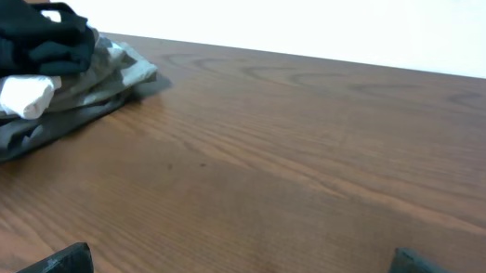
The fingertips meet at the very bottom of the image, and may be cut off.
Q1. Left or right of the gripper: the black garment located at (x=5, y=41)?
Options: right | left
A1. left

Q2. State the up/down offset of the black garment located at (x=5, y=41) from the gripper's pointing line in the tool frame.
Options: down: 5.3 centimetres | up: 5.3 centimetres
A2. up: 5.3 centimetres

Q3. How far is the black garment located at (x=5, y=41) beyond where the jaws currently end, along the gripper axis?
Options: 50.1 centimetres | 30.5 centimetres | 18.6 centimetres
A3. 30.5 centimetres

